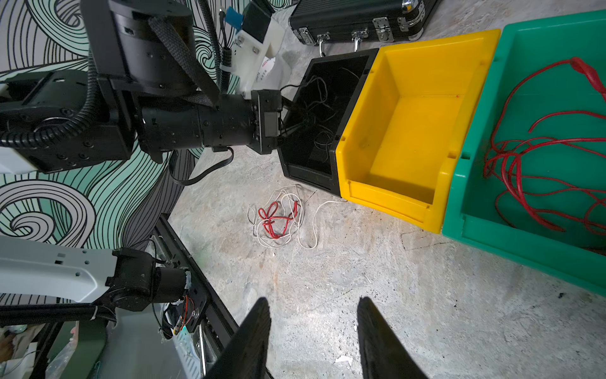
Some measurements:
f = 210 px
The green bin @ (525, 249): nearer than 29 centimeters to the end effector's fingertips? Yes.
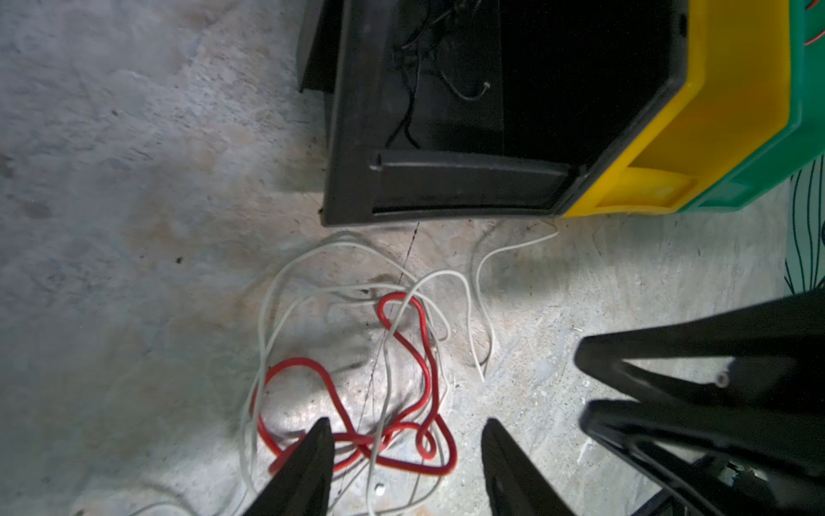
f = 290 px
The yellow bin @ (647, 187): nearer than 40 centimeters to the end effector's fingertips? Yes.
